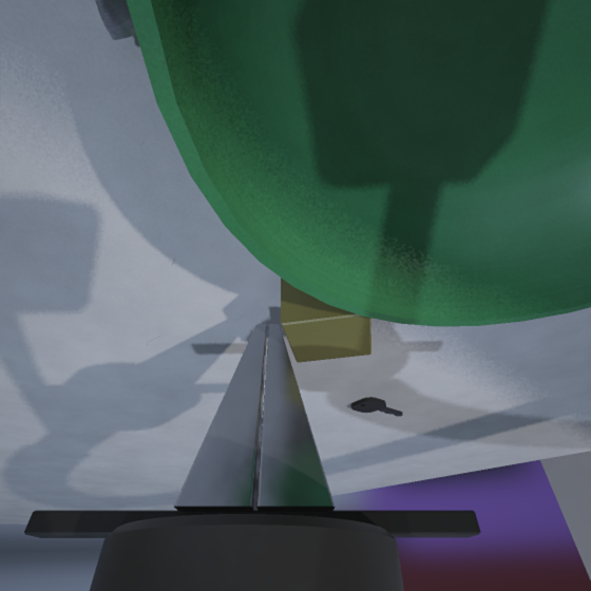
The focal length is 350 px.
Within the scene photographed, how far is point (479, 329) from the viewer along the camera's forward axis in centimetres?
18.8

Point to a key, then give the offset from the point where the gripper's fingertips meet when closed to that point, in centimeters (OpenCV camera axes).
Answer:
(374,405), offset (7.4, 7.3, 12.1)

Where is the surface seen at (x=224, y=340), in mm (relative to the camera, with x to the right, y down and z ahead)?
(-39, 25, 189)

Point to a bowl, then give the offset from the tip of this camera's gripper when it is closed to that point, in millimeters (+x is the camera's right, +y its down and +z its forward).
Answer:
(391,146), offset (39, -55, -54)

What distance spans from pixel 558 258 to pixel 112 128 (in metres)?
0.14

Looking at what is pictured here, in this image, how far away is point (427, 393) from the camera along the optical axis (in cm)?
26.2

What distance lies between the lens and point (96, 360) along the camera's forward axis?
20.3cm

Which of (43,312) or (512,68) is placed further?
(43,312)

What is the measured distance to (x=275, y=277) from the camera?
0.485ft

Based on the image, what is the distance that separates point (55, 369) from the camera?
8.34 inches

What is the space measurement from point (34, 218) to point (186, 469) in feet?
1.39

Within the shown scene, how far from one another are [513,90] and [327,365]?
0.17 m

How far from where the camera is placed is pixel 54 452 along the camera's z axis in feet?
1.20

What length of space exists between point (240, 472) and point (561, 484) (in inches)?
48.64

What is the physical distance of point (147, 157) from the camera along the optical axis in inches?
4.03

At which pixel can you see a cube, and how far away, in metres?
(322, 327), 0.123 metres

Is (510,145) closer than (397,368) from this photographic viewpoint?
Yes

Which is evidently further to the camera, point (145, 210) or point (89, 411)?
point (89, 411)

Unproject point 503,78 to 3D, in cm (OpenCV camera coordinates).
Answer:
(5.1, -5.3, 8.4)

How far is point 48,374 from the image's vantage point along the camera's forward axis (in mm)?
216
